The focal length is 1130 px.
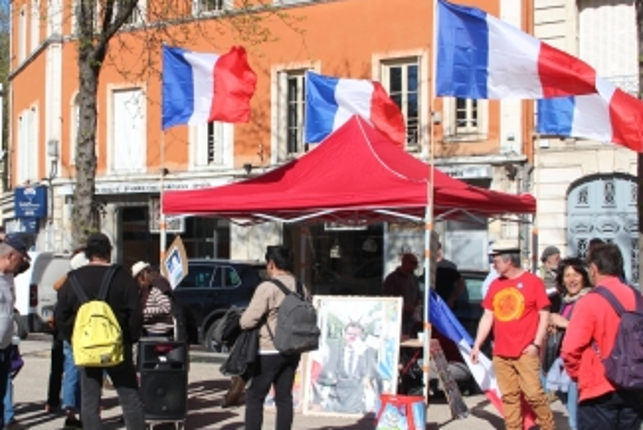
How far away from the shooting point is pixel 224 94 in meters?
13.4

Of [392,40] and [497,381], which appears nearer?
[497,381]

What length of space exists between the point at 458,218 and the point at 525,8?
11.1m

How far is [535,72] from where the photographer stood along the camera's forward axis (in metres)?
11.8

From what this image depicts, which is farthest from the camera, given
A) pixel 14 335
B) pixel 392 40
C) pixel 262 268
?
pixel 392 40

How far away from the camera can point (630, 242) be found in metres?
22.8

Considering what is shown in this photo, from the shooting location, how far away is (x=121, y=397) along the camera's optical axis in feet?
26.8

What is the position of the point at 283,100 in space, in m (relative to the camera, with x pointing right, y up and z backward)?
(-0.88, 2.67, -26.32)

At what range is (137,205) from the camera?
28318mm

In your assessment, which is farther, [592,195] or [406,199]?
[592,195]

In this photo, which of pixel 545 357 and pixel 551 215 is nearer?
pixel 545 357

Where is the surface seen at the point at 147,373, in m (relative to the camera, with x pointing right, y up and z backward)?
(-1.54, -1.40, -9.85)

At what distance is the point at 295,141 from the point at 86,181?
12.4 meters

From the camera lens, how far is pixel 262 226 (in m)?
26.3

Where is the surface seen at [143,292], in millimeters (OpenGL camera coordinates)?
(-1620, -702, -10155)

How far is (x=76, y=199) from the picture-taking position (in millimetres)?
14190

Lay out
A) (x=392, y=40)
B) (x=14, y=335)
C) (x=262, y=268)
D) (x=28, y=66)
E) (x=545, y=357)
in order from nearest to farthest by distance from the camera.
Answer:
(x=14, y=335), (x=545, y=357), (x=262, y=268), (x=392, y=40), (x=28, y=66)

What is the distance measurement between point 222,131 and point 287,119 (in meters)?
1.71

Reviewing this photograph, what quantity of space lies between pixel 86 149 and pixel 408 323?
478cm

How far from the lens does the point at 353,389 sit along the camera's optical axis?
1144cm

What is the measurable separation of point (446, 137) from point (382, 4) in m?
3.32

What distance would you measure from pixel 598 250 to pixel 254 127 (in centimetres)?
1970

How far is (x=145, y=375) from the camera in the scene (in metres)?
9.84
